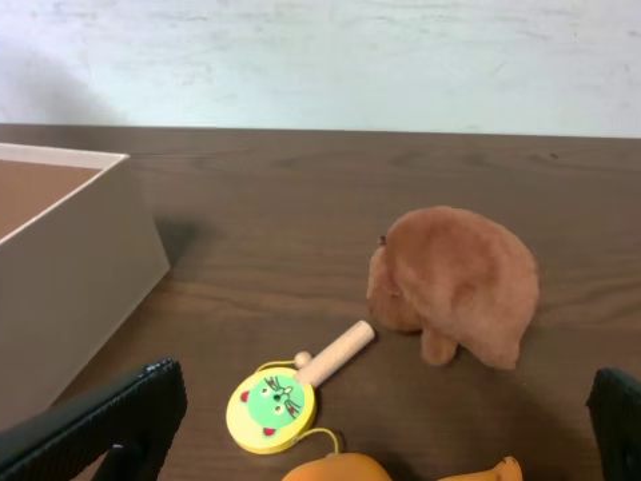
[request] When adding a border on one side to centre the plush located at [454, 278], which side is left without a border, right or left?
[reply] left
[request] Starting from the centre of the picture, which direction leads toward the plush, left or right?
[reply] right
